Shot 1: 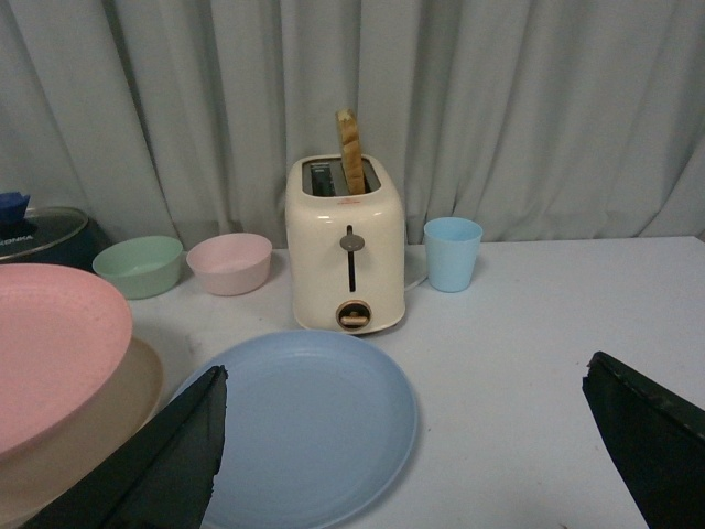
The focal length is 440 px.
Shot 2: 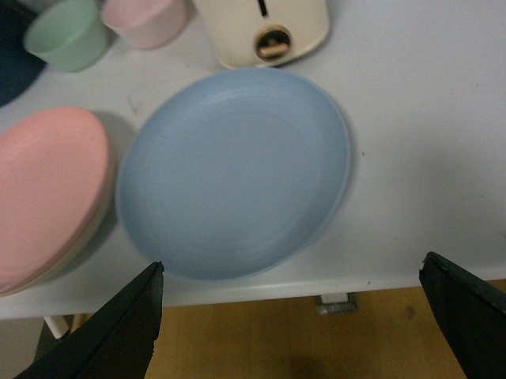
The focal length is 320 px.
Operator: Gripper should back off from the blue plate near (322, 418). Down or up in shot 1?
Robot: Up.
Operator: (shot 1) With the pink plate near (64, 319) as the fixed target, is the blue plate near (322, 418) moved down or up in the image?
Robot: Up.
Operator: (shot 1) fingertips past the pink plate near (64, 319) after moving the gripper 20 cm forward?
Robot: No.
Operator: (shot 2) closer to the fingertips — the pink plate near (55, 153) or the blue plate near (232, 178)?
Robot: The blue plate.
